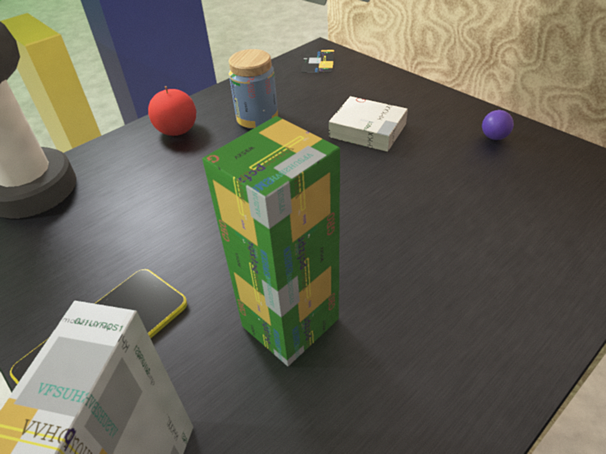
Q1. Length of the straight line joining the card at (317, 61) and point (106, 113)? Roughly is fine.
A1. Close to 195cm.

Q2. Length of the straight line joining point (19, 368) and the jar at (253, 87)? Roughly is fine.
A2. Close to 44cm.

Q3. Length of the straight line joining the box at (368, 123) and point (236, 156)? Roughly is fine.
A3. Close to 38cm.

Q4. Length of the straight line joining point (160, 111) and point (68, 187)? Roughly is fine.
A4. Close to 16cm.

Q5. Length of the straight line joining point (132, 160) and point (47, 359)? Roughly is fine.
A5. Close to 45cm.

Q6. Less than 100cm from the camera: is that where the box at (368, 123) is? Return a boolean.
A6. True

